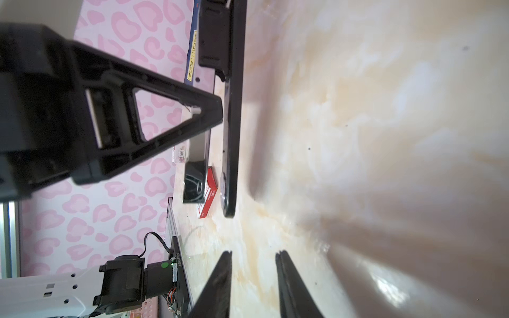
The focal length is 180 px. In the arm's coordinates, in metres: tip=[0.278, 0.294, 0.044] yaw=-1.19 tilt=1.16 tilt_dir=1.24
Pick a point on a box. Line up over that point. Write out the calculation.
Box: at (211, 186)
Where the gripper would land: (301, 250)
Error right in the image ≈ -0.152 m
Error up in the image ≈ 0.042 m
Image right, in the arm's axes = (cos(yaw), sin(yaw)) = (cos(-1.19), sin(-1.19)) = (0.372, -0.928)
Image up, in the arm's axes = (-sin(yaw), cos(yaw)) = (0.928, 0.372)
Move = error right × image right + error up × image up = -0.152 × (0.372, -0.928) + 0.042 × (0.928, 0.372) = (-0.018, 0.157) m
New position = tip + move = (0.278, 0.294) + (-0.018, 0.157) = (0.260, 0.451) m
Distance to move = √((-0.018)² + 0.157²) = 0.158 m
Already lined up (within 0.02 m)? 0.158 ≥ 0.02, so no
